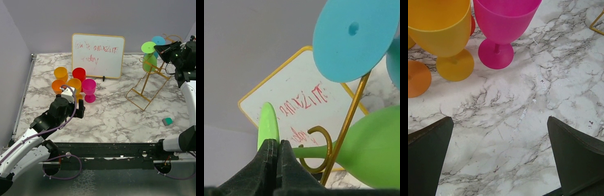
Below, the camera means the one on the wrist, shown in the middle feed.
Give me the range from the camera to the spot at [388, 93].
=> roughly 0.551 meters
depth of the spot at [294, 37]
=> roughly 0.540 meters
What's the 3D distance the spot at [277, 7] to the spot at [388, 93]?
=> roughly 0.301 meters
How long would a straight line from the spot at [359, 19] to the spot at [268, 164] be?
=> roughly 0.114 meters
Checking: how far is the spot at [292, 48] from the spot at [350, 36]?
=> roughly 0.416 meters
